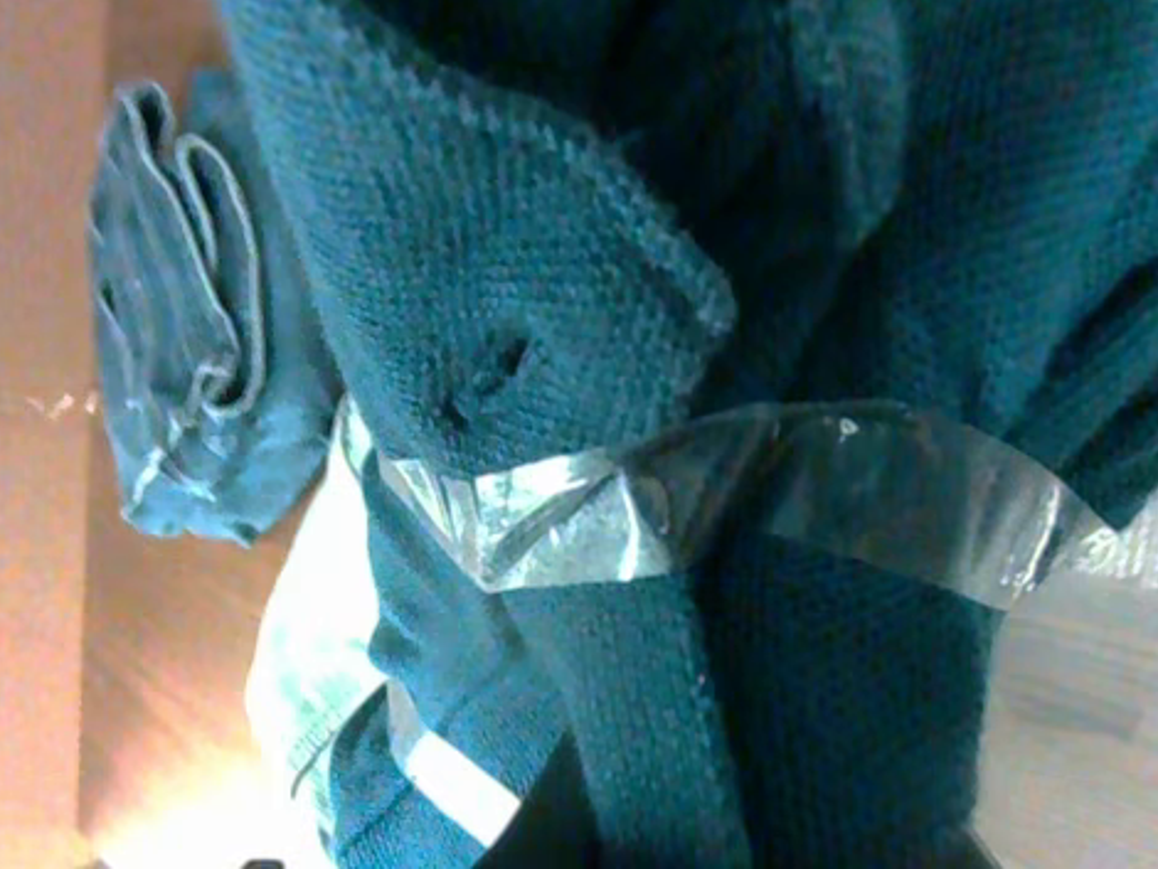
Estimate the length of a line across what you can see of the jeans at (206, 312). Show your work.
Real span ≈ 25.4 cm
Opposite edges: (170, 107), (247, 541)
Span in the image = √((247 − 170)² + (541 − 107)²) = 441 px
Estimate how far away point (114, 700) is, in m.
0.632
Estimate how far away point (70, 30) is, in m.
0.601
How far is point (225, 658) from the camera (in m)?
0.527
